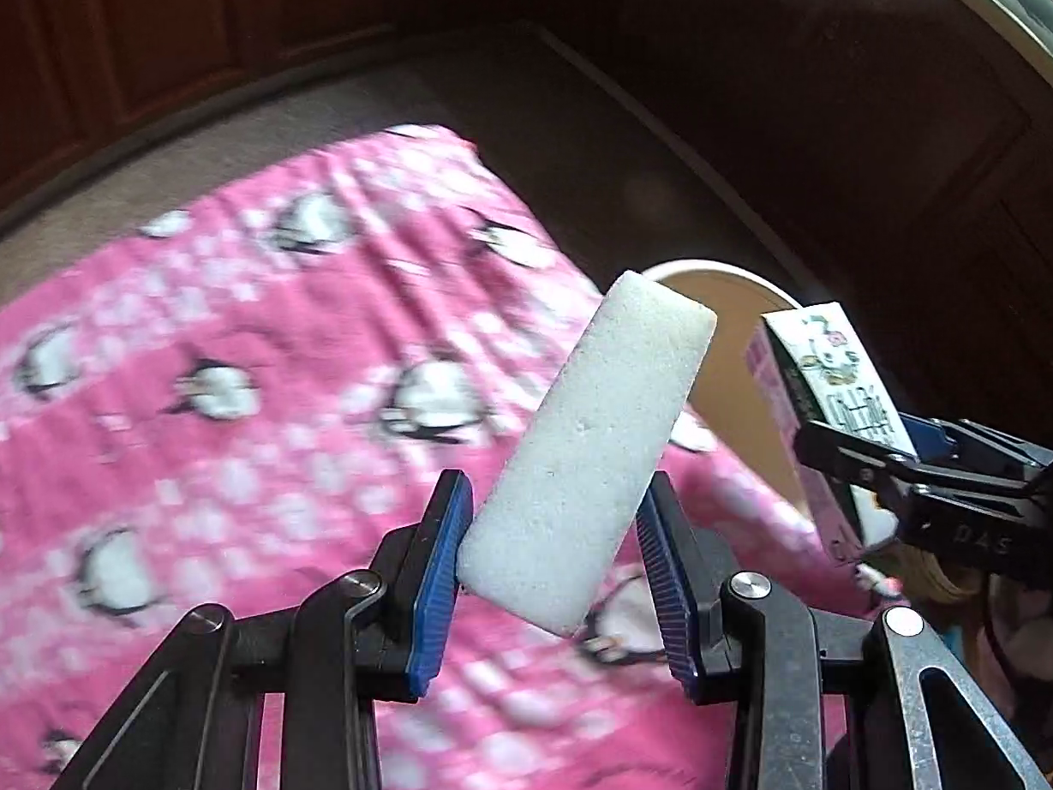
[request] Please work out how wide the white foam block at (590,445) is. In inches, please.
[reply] 1.1
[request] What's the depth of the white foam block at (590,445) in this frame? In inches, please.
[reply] 4.2
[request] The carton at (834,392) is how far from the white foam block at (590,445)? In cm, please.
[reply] 14.8
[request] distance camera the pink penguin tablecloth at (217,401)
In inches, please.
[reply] 8.9
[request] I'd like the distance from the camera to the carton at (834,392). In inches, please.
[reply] 8.0
